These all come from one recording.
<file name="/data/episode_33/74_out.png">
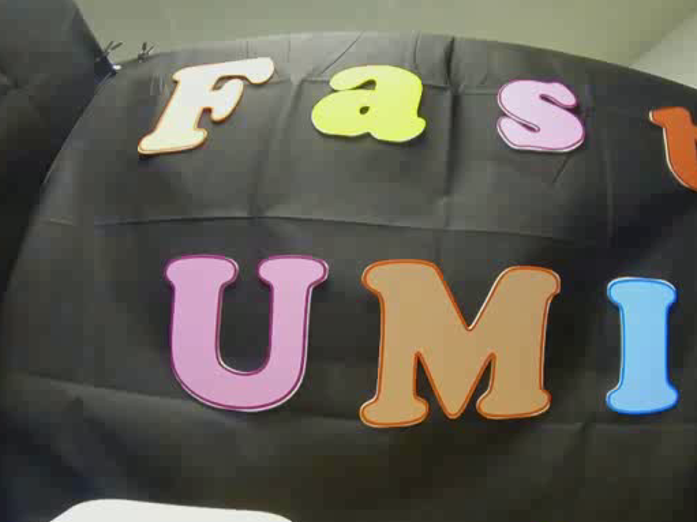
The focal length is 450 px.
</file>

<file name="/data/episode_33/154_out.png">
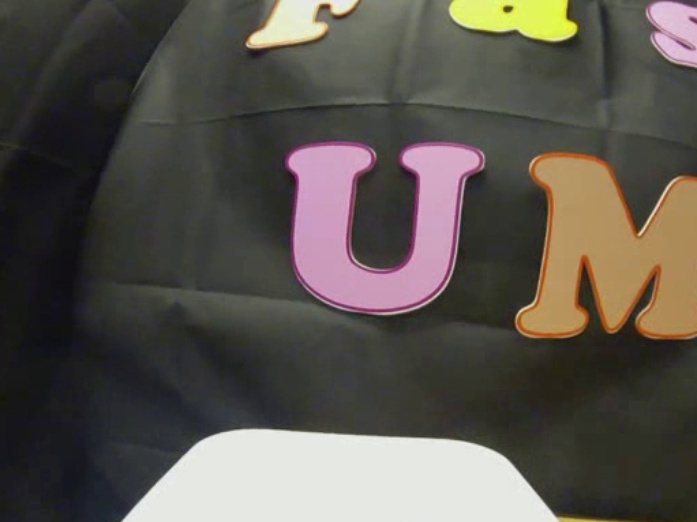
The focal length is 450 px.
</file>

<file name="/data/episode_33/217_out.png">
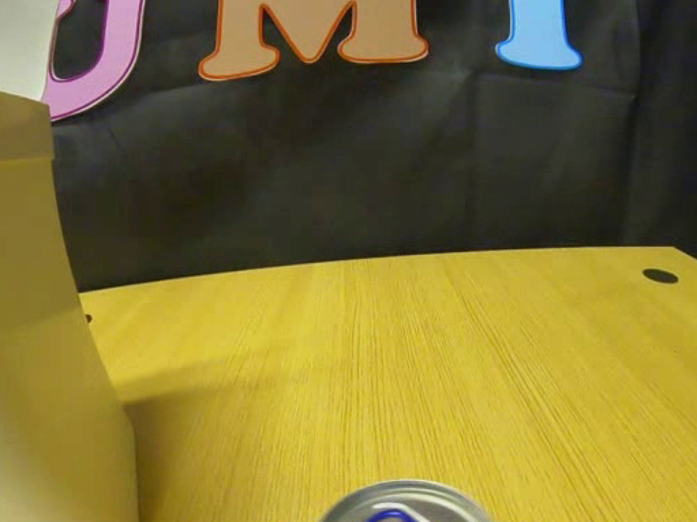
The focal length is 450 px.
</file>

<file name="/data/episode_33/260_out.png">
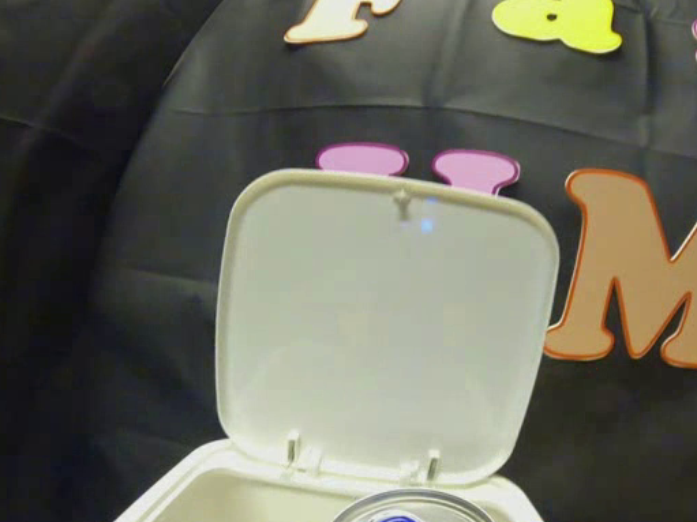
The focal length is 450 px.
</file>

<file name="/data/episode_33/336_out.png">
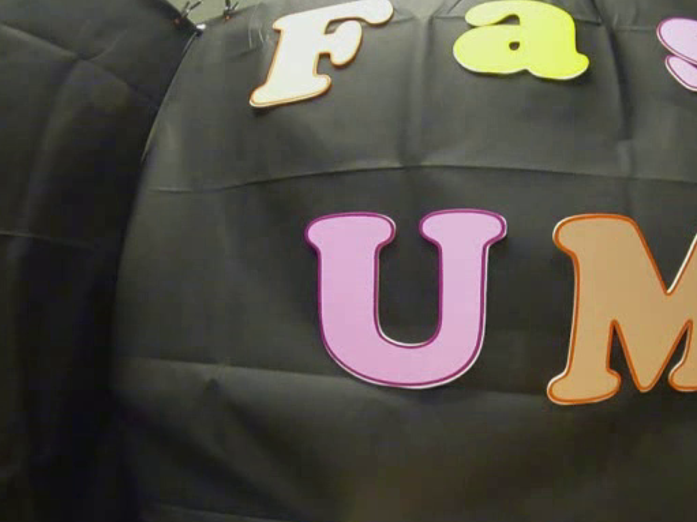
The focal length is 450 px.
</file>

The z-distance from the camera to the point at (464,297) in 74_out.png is 67.0 centimeters.
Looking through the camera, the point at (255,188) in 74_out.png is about 78.3 centimeters away.
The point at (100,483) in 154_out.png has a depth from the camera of 71.9 centimeters.
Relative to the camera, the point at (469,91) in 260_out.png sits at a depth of 61.5 centimeters.
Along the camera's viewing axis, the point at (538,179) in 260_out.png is 56.4 centimeters out.
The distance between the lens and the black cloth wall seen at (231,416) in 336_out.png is 70.1 centimeters.
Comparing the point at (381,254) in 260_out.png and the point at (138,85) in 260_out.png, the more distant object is the point at (138,85) in 260_out.png.
